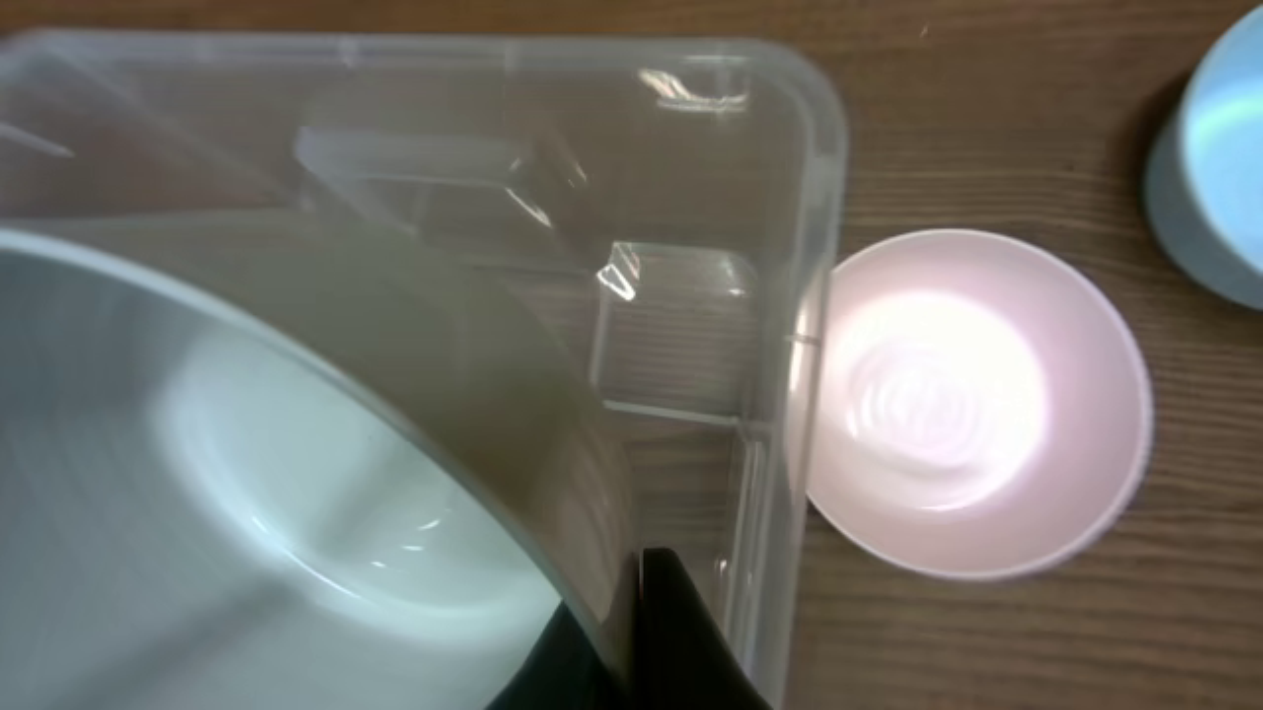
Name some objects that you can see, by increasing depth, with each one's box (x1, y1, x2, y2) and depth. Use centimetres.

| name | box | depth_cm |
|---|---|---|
| clear plastic container | [0, 32, 847, 704] | 25.1 |
| light blue bowl | [1145, 8, 1263, 310] | 25.3 |
| pink bowl | [809, 229, 1152, 580] | 25.4 |

